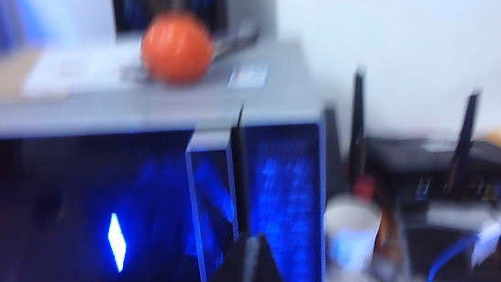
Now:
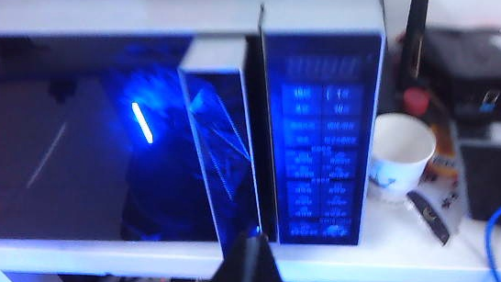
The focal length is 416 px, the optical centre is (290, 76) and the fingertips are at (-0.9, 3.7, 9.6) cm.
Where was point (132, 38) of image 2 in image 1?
[150, 132]
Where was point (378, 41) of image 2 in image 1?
[318, 128]
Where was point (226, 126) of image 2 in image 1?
[217, 192]
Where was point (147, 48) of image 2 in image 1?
[160, 140]
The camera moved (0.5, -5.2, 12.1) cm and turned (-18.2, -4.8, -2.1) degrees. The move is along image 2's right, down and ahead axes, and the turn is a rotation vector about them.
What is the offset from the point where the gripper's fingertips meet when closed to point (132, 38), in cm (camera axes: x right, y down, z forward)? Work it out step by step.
In image 1: (150, 132)
Lens distortion: small
Without the rotation = (150, 132) rotated by (18.2, 4.8, 2.1) degrees = (187, -6)
Disparity in x = 187 - 132 = 55 px
Pixels from centre = 187 - 290 = -103 px
Depth = (focal length * move right - pixels from centre * move ahead) / disparity = (416 * 0.5 - (-103) * 12.1) / 55 = (208 - (-1246.3)) / 55 = 1454.3 / 55 = 26.4 cm
Right of the camera = (x - centre x) * depth / focal length = (132 - 290) * 26.4 / 416 = -10.0 cm
Down from the camera = (y - centre y) * depth / focal length = (38 - 76) * 26.4 / 416 = -2.4 cm
From the fingertips = (right, down, depth) - fingertips = (-10.0, -2.4, 26.4) - (-0.9, 3.7, 9.6) = (-9.1, -6.1, 16.8) cm
Would the fingertips close on that exact spot? no
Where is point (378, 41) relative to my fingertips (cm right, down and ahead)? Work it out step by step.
In image 1: (318, 128)
Lens distortion: small
Without the rotation = (318, 128) rotated by (18.2, 4.8, 2.1) degrees = (355, -4)
Disparity in y = -4 - 41 = -45 px
Pixels from centre = -4 - 76 = -80 px
Depth = (focal length * move down - pixels from centre * move ahead) / disparity = (416 * (-5.2) - (-80) * 12.1) / (-45) = (-2163.2 - (-968)) / (-45) = -1195.2 / (-45) = 26.6 cm
Right of the camera = (x - centre x) * depth / focal length = (378 - 290) * 26.6 / 416 = 5.6 cm
Down from the camera = (y - centre y) * depth / focal length = (41 - 76) * 26.6 / 416 = -2.2 cm
From the fingertips = (right, down, depth) - fingertips = (5.6, -2.2, 26.6) - (-0.9, 3.7, 9.6) = (6.5, -5.9, 17.0) cm
Would the fingertips close on that exact spot? no
